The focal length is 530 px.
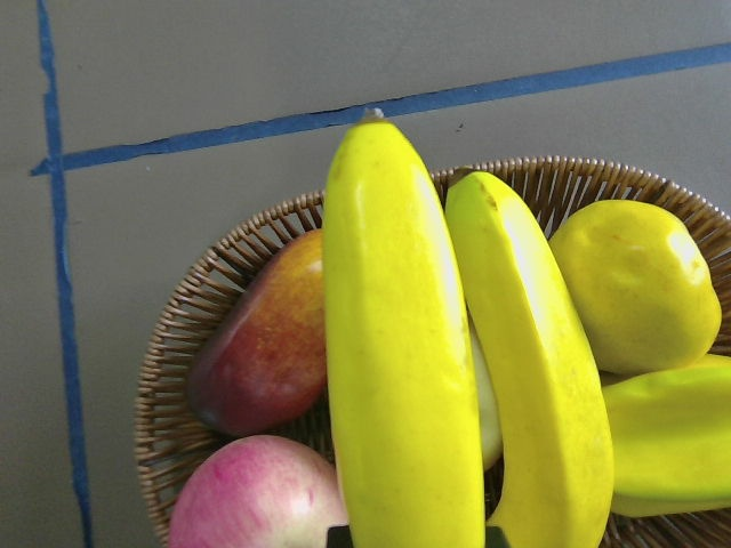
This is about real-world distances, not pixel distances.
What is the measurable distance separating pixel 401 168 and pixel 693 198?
170 millimetres

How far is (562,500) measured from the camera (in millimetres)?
178

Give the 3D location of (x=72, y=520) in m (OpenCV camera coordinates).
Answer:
(-0.173, 0.146, 0.310)

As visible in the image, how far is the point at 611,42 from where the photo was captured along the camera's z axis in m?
0.286

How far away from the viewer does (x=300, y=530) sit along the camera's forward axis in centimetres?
20.4

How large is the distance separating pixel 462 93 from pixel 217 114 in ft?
0.467

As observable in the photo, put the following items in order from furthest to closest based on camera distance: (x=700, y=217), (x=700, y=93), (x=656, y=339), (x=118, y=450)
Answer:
(x=118, y=450) → (x=700, y=93) → (x=700, y=217) → (x=656, y=339)

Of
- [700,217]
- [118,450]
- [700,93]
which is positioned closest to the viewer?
[700,217]

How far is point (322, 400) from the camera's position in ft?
0.823

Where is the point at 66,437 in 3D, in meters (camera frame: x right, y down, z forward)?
(-0.178, 0.099, 0.313)

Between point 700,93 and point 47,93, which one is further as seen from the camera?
point 47,93

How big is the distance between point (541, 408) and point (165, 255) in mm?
229

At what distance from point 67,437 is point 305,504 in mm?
185

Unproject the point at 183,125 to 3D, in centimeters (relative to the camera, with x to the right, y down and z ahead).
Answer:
(-10.9, -8.8, 31.4)

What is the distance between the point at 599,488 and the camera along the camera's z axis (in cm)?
18.1

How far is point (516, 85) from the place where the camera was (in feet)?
0.954

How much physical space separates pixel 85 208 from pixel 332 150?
0.155m

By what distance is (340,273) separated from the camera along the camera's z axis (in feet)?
0.420

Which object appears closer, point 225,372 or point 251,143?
point 225,372

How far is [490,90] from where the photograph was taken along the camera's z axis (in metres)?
0.292

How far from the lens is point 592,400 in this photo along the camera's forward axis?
0.605ft

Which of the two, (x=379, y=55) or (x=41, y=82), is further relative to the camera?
(x=41, y=82)

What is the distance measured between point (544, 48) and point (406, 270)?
22.4 centimetres
